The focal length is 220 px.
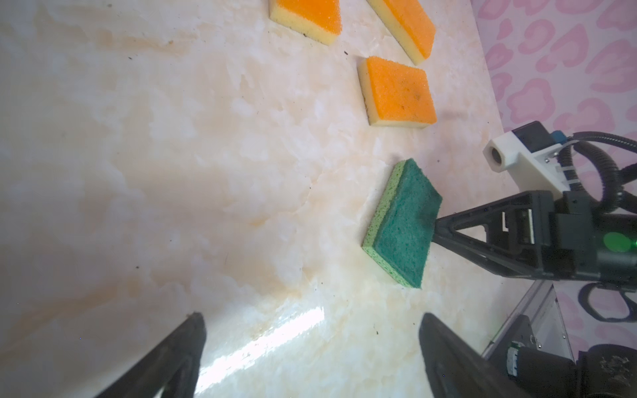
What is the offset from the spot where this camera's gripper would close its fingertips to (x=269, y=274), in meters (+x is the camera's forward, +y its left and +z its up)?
(0.073, 0.030, -0.002)

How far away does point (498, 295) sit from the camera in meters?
0.36

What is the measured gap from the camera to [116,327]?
11.9 cm

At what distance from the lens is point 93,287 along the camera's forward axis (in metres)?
0.12

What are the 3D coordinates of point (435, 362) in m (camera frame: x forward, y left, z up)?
(0.082, -0.046, -0.057)

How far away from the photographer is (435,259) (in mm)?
284

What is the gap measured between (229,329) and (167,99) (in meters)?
0.15

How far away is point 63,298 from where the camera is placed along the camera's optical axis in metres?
0.11

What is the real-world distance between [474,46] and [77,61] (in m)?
0.66

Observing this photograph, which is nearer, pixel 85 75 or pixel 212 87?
pixel 85 75

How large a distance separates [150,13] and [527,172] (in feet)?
1.15

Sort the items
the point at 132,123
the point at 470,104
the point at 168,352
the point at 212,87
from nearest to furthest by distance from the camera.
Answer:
1. the point at 168,352
2. the point at 132,123
3. the point at 212,87
4. the point at 470,104

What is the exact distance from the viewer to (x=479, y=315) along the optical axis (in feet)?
1.05

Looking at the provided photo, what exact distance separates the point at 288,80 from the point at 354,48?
0.11 metres

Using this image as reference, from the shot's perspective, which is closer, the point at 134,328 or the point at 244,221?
the point at 134,328

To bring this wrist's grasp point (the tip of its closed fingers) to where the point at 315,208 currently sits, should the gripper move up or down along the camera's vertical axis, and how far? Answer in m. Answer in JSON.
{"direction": "up", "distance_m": 0.043}

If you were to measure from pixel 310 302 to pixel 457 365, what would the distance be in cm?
12.4

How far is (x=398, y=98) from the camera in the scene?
0.26 m

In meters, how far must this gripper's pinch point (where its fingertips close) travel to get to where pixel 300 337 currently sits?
0.09

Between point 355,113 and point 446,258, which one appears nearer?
point 355,113

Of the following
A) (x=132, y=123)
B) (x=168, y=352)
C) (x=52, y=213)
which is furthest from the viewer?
(x=132, y=123)

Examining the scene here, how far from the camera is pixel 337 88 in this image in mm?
238

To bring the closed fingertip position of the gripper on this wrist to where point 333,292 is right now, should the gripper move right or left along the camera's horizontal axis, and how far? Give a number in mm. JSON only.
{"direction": "right", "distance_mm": 21}

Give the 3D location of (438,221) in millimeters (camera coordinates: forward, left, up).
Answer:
(232, -134, -22)

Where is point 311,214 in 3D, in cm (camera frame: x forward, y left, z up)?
(19.5, -0.2, -1.3)

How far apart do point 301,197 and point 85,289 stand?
14.1 cm

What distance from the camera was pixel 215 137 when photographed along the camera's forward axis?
6.39 inches
